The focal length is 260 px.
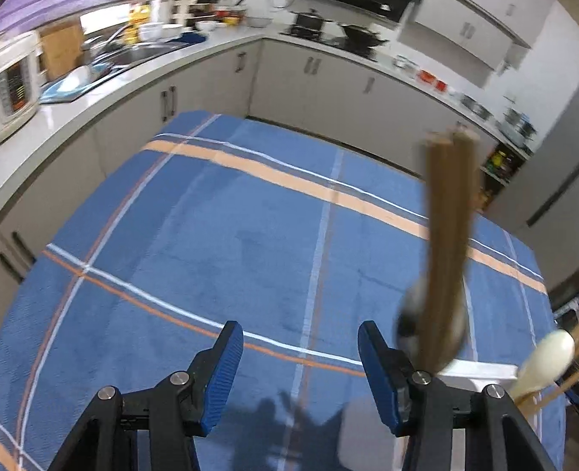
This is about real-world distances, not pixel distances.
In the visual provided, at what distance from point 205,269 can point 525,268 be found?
0.586 m

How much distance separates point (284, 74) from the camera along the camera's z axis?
1641 millimetres

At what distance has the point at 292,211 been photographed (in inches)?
11.95

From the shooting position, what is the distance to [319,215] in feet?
1.016

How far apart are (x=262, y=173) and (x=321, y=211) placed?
0.092 meters

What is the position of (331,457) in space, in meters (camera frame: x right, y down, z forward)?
(0.031, 0.173, 0.148)

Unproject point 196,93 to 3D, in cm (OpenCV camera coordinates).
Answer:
(-41.2, -63.3, 98.2)

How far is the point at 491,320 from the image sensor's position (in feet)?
0.890

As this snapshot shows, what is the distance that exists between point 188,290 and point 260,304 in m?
0.065

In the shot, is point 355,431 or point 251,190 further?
point 251,190

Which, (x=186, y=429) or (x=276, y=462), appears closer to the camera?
(x=186, y=429)

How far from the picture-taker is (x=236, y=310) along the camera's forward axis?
21.4 centimetres

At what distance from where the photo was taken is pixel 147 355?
0.556 feet

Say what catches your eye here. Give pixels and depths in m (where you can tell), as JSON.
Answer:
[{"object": "rice cooker", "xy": [1, 99]}, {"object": "white utensil holder", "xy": [367, 448], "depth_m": 0.151}, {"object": "blue plaid tablecloth", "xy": [218, 252], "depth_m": 0.246}, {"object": "white spoon", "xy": [546, 363]}]

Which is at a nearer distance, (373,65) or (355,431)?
(355,431)

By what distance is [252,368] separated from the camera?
0.609 ft

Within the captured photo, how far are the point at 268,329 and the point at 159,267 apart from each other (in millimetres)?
115

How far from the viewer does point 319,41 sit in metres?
1.538
